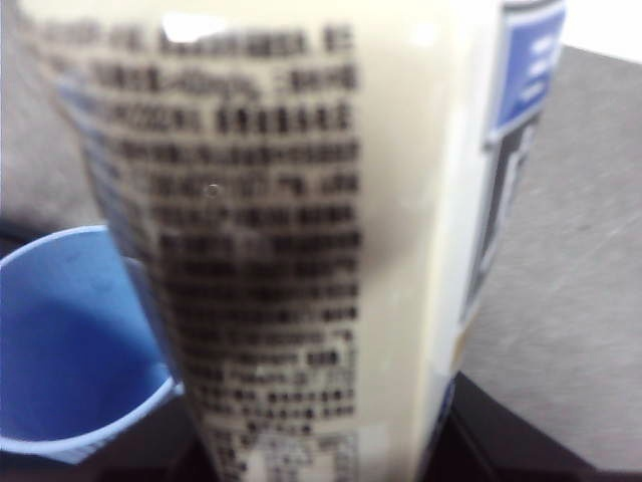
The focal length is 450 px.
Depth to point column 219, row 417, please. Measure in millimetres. approximately 65 mm
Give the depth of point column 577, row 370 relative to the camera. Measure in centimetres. approximately 29.0 cm
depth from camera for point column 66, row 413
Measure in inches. approximately 8.2 in
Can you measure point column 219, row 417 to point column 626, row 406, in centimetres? approximately 30.0 cm
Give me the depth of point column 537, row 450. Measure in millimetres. approximately 70 mm
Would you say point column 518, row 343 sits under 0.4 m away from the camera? yes
